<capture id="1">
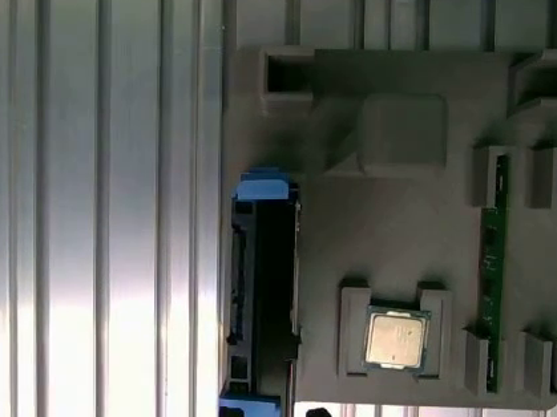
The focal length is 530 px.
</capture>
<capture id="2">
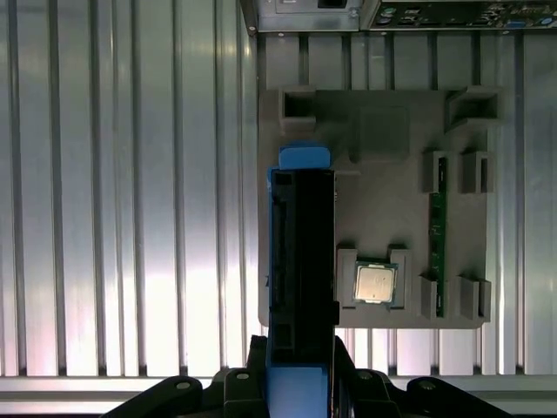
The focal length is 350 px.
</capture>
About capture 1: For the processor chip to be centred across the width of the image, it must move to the left.
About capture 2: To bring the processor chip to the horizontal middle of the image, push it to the left.
